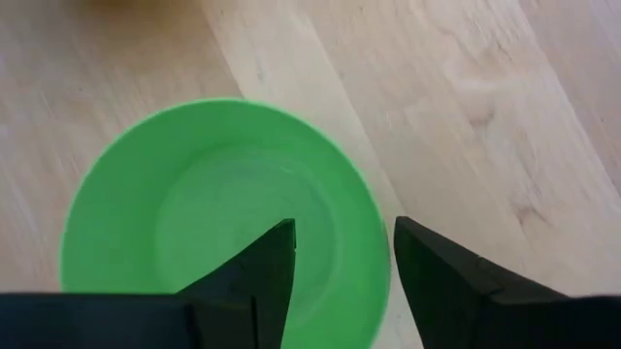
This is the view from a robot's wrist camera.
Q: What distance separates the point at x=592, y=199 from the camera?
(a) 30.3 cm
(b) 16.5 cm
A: b
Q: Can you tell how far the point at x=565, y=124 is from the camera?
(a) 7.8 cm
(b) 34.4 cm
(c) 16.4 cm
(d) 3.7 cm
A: c
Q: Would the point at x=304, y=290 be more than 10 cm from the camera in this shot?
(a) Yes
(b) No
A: a
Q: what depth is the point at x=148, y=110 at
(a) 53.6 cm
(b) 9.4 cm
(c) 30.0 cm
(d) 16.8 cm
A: d
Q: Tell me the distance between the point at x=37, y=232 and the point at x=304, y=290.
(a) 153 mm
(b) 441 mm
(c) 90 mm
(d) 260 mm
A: a
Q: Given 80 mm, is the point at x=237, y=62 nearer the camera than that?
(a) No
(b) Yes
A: a
